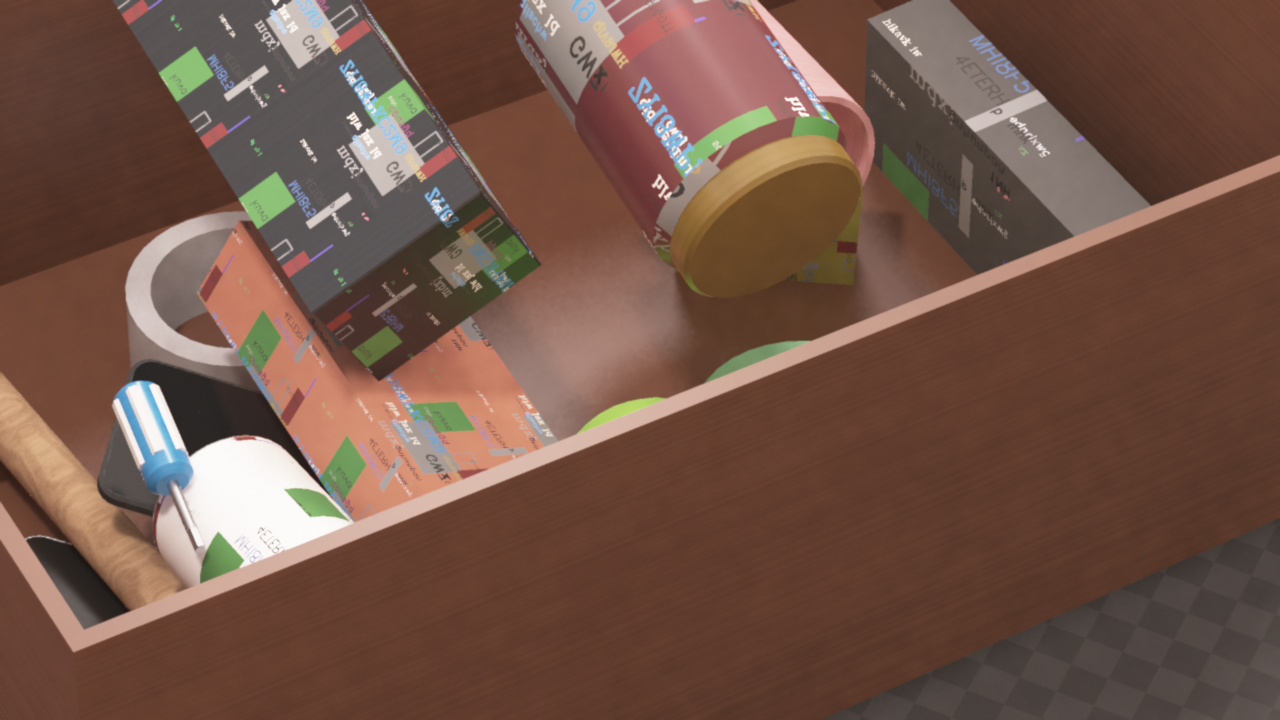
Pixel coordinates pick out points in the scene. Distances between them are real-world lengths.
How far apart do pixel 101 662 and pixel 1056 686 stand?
46.0cm

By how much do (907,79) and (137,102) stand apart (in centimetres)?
34.7

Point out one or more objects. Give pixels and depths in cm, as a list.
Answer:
- jar (699, 132): 159.8 cm

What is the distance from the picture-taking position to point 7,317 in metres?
1.838

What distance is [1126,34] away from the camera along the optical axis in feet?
5.979

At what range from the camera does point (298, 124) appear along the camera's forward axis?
5.352 ft

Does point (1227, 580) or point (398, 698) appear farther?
point (1227, 580)

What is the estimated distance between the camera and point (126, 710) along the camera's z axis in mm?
1449

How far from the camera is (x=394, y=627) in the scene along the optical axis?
1.501 meters

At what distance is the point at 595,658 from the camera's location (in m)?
1.580

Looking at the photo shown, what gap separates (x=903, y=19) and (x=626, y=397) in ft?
0.729

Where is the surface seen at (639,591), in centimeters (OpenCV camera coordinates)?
(0.0, 8.8, 156.7)

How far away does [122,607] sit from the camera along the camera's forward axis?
5.602 feet

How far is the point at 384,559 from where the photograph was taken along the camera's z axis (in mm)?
1472

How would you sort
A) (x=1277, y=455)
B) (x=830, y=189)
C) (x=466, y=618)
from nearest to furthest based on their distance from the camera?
1. (x=466, y=618)
2. (x=830, y=189)
3. (x=1277, y=455)

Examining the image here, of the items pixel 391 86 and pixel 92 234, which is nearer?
pixel 391 86

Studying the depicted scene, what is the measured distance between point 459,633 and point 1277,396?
15.60 inches

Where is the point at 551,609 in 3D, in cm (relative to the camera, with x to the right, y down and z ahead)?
(-3.3, 9.4, 154.5)
